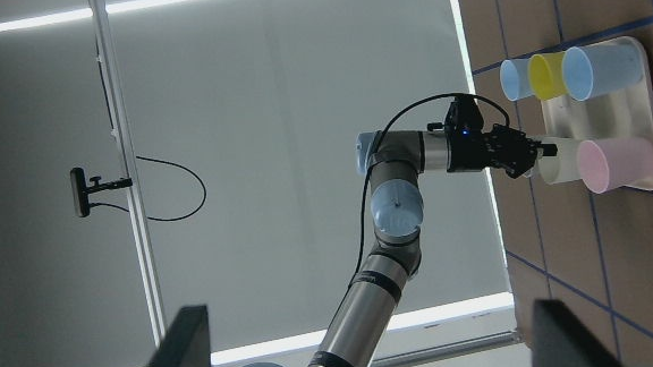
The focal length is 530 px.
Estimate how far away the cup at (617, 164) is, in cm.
72.9
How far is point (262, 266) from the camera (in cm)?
253.7
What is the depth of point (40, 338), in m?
2.490
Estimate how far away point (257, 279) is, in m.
2.537
